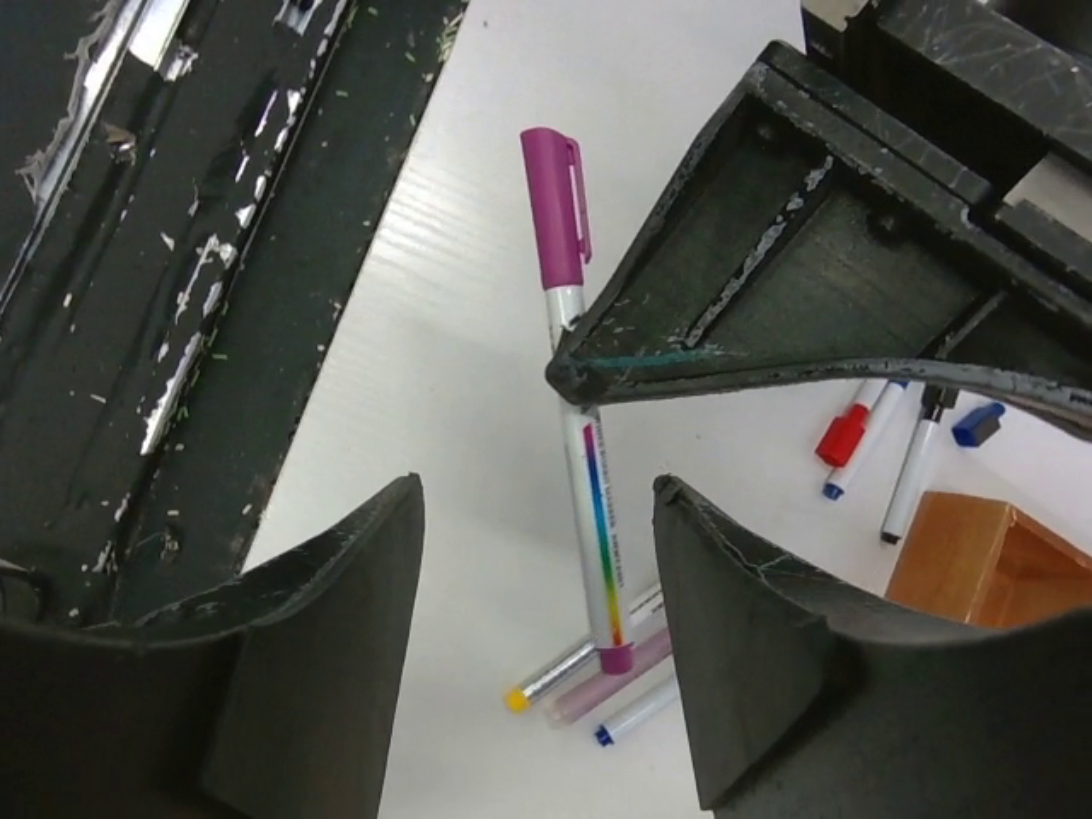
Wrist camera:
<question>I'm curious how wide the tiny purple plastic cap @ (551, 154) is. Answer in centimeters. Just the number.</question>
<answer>1.4</answer>
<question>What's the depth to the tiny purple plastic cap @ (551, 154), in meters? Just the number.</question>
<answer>0.167</answer>
